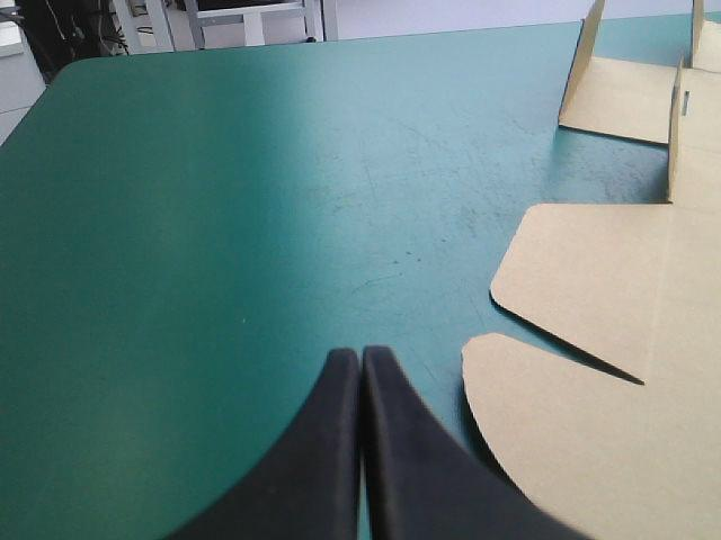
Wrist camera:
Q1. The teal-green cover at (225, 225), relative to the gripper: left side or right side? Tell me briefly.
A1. Left for the teal-green cover at (225, 225).

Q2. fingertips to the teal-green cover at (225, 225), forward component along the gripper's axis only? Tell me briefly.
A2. Roughly 13 inches.

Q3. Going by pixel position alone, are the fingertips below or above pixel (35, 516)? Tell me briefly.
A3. The fingertips appear above pixel (35, 516) in the frame.

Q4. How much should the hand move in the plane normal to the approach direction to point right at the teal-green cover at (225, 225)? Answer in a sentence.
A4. It's 4 inches to the left and 3 inches down.

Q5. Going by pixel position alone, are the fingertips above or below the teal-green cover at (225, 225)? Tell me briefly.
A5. In the photo, the fingertips are below the teal-green cover at (225, 225).

